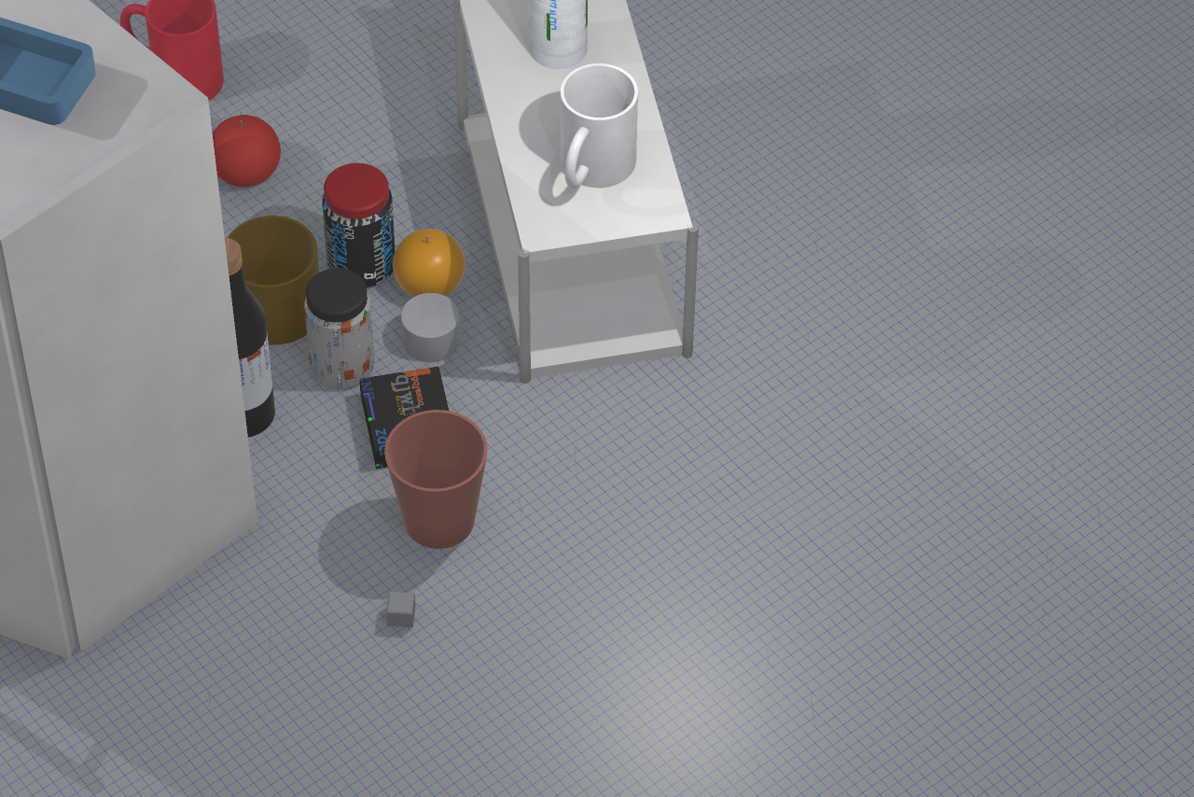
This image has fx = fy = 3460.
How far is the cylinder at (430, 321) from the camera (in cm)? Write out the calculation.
Actual size ≈ 6.5 cm
Edge pixels: (430, 293), (430, 361)
Size in pixels = 361 − 293 = 68 px
Depth = focal length × actual size / size in pixels = 3460 × 6.5 / 68 = 330.7 cm
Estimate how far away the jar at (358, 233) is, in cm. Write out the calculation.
Actual size ≈ 11.1 cm
Edge pixels: (354, 163), (361, 277)
Size in pixels = √((361 − 354)² + (277 − 163)²) = 114 px
Depth = focal length × actual size / size in pixels = 3460 × 11.1 / 114 = 336.9 cm
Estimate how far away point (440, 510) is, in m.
3.066
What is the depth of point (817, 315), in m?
3.300
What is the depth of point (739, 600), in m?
3.095
